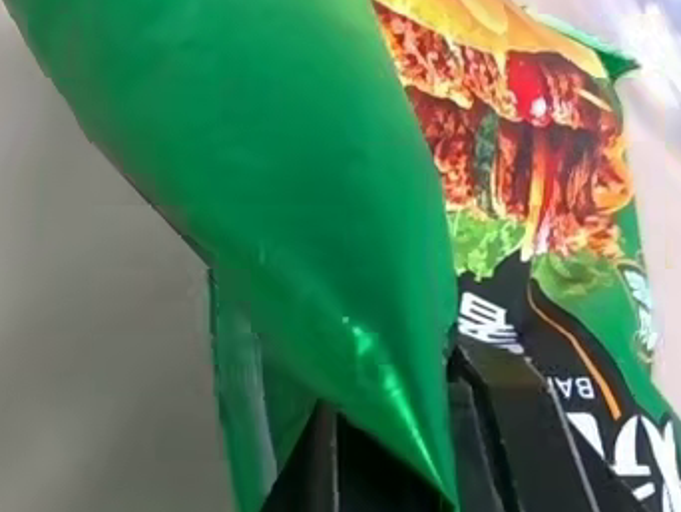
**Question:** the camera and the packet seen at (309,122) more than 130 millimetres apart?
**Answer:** no

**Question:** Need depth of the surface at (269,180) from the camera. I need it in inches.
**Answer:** From the lens, the surface at (269,180) is about 2.9 inches away.

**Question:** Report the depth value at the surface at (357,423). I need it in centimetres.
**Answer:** The z-distance from the camera to the surface at (357,423) is 6.5 centimetres.

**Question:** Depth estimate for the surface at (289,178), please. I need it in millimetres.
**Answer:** The surface at (289,178) appears at a camera distance of 74 millimetres.

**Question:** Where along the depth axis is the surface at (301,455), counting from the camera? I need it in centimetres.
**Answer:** Looking through the camera, the surface at (301,455) is about 6.4 centimetres away.

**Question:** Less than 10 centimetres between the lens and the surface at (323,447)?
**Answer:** yes

